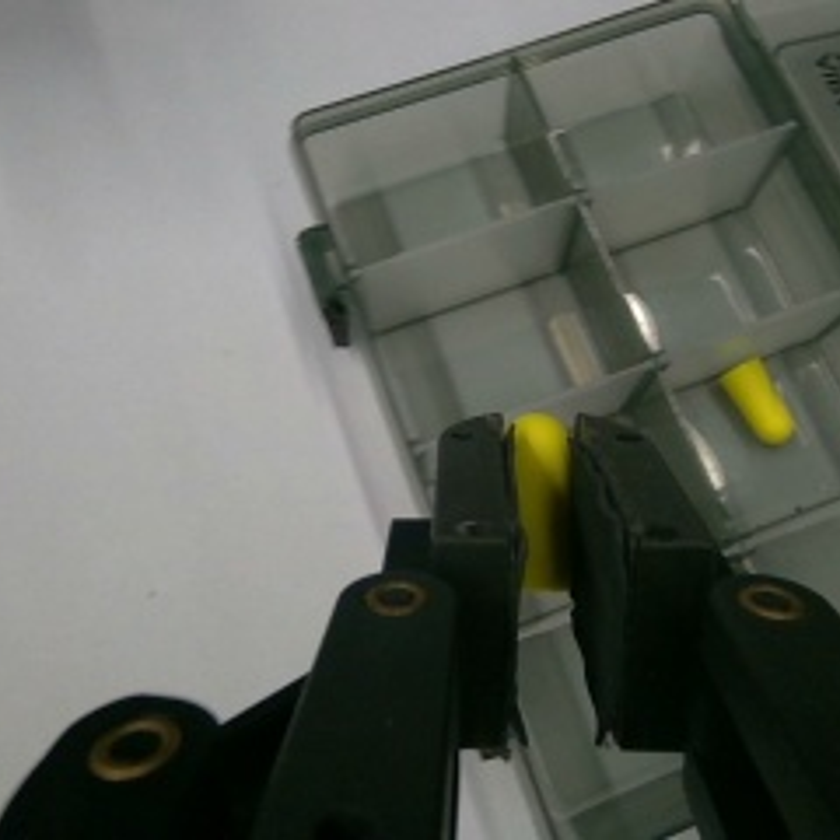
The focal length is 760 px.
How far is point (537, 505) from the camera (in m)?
0.09
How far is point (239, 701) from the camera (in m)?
0.21
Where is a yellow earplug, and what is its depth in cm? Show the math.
Location: (747, 383)
Opposite edges: (739, 369), (781, 442)
Apparent size = sqrt((781 - 739)**2 + (442 - 369)**2) = 84 px
Real size ~ 2.3 cm
Distance = focal length * real size / apparent size = 760 * 2.3 / 84 = 20.8 cm
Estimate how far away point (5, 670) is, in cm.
21.0
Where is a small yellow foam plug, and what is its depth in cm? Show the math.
Location: (540, 435)
Opposite edges: (540, 414), (540, 589)
Apparent size = 589 - 414 = 175 px
Real size ~ 2.1 cm
Distance = focal length * real size / apparent size = 760 * 2.1 / 175 = 9.1 cm
